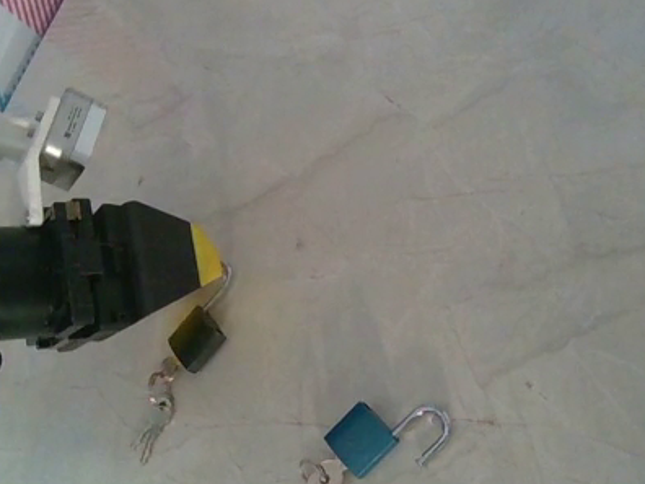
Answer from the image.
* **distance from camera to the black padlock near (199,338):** 35.9 cm
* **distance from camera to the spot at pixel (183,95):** 51.1 cm
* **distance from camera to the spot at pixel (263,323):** 35.5 cm
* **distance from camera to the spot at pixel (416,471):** 26.9 cm
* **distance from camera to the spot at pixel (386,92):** 38.7 cm
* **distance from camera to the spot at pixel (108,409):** 39.1 cm
